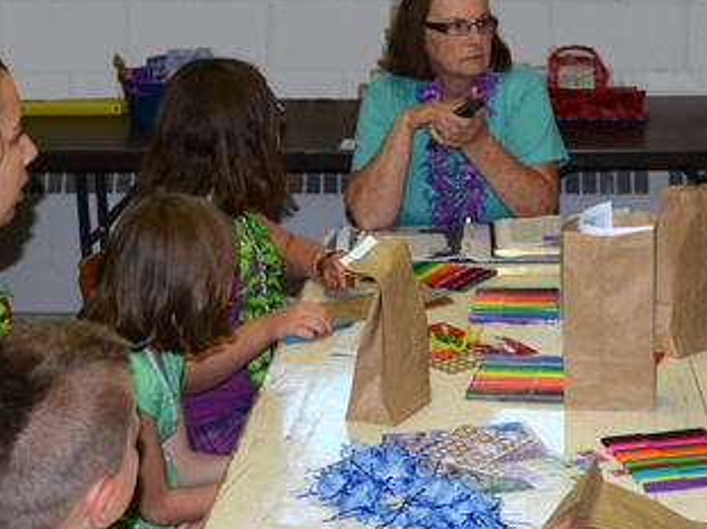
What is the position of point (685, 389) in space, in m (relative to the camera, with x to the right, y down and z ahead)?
(0.57, 0.21, 2.67)

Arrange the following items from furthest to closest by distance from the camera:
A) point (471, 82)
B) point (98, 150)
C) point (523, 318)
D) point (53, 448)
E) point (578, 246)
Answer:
point (98, 150), point (471, 82), point (523, 318), point (578, 246), point (53, 448)

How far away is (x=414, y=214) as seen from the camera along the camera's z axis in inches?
154

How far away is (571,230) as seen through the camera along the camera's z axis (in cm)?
255

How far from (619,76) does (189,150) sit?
2657 mm

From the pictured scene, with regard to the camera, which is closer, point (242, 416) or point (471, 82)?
point (242, 416)

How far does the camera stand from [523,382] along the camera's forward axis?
8.87 feet

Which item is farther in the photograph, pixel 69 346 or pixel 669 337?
pixel 669 337

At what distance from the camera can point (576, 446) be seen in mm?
2422

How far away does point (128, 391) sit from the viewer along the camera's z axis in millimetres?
1796

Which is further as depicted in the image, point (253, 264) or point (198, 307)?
point (253, 264)

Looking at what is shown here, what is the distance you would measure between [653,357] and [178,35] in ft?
11.1

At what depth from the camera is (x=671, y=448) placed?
2.38 metres

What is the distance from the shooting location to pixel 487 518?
2.10m

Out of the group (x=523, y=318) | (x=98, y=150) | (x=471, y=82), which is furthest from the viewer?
(x=98, y=150)

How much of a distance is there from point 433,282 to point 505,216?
0.65 meters

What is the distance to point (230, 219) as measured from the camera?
125 inches

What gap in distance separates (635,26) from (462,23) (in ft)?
6.03

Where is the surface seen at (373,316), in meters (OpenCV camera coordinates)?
(0.03, 0.08, 2.50)

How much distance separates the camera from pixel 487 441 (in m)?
2.45

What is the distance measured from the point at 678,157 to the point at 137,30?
202 centimetres

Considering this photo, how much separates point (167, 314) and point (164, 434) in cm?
23

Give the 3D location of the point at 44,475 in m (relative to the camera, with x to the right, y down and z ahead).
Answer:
(-0.33, 0.22, 1.71)
